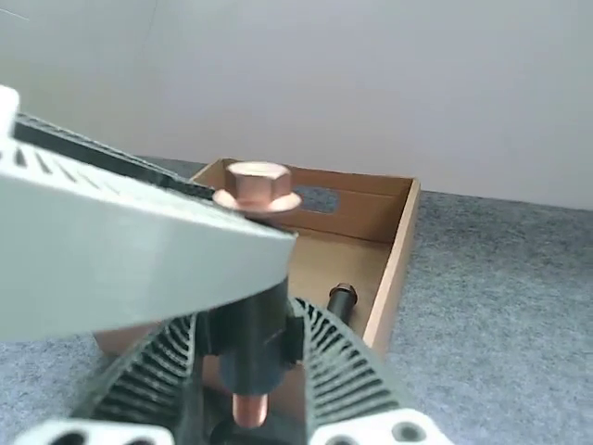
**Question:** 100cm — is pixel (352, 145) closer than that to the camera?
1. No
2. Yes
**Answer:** 2

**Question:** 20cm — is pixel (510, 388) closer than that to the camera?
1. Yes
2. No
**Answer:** 2

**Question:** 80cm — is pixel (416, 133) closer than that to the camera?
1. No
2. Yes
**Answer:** 2

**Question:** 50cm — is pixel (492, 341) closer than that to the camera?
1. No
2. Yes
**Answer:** 2

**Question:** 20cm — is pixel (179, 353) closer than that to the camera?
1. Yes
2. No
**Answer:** 1

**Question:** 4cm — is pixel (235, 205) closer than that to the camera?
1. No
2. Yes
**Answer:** 1

